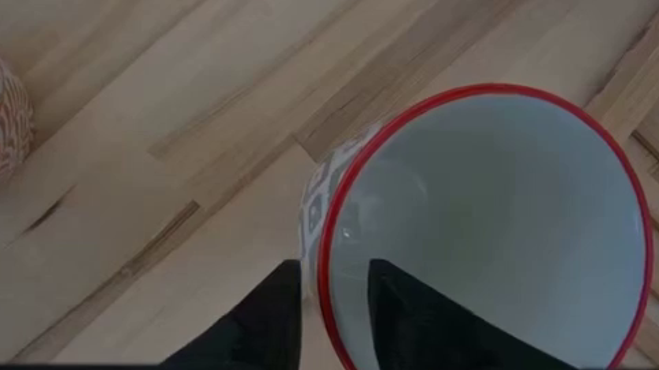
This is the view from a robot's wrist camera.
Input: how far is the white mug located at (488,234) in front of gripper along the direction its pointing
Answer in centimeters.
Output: 3.7
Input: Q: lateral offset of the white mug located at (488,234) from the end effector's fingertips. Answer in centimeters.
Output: right: 5.2
